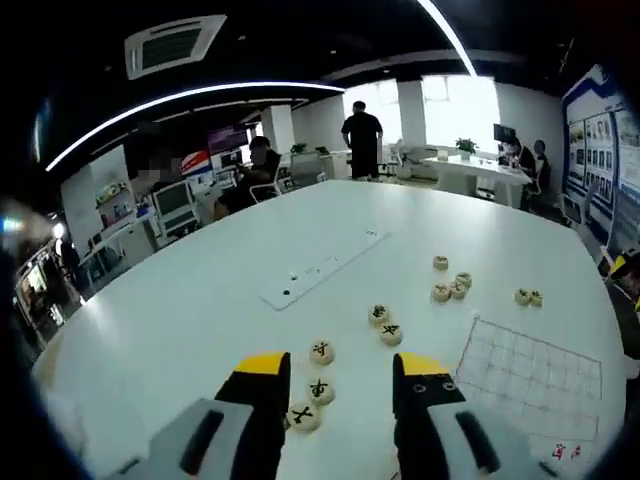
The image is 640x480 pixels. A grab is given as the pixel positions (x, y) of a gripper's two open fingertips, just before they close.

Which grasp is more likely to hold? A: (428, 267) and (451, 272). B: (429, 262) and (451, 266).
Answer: B

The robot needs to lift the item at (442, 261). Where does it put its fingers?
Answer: [[426, 262], [453, 267]]

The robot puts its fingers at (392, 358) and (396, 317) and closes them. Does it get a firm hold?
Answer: Yes

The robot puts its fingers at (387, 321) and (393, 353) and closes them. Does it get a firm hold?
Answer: No

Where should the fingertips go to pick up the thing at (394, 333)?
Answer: [[369, 337], [410, 334]]

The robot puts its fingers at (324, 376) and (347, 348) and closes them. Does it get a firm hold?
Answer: No

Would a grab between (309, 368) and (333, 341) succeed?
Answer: Yes

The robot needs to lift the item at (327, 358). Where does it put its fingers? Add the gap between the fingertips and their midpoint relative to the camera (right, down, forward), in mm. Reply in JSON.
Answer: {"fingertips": [[301, 359], [343, 348]], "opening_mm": 47, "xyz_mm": [-14, 101, 207]}

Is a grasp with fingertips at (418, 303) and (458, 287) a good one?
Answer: No

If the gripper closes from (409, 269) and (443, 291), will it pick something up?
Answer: No

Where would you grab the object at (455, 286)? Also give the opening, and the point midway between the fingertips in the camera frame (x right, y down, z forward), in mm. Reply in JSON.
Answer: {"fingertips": [[439, 278], [474, 304]], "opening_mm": 71, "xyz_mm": [170, 44, 260]}

